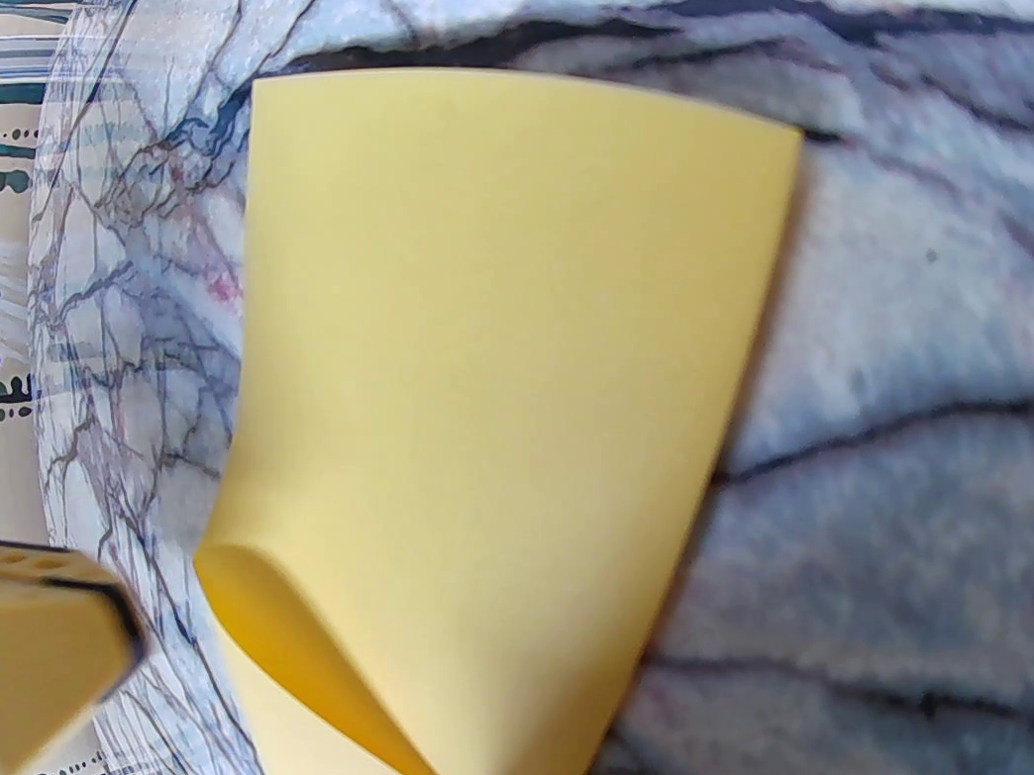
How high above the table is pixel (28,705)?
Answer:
5.7 cm
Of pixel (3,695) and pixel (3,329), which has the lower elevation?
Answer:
Pixel (3,329)
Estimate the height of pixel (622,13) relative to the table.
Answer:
0.0 cm
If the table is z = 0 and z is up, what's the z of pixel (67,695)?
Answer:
4.9 cm
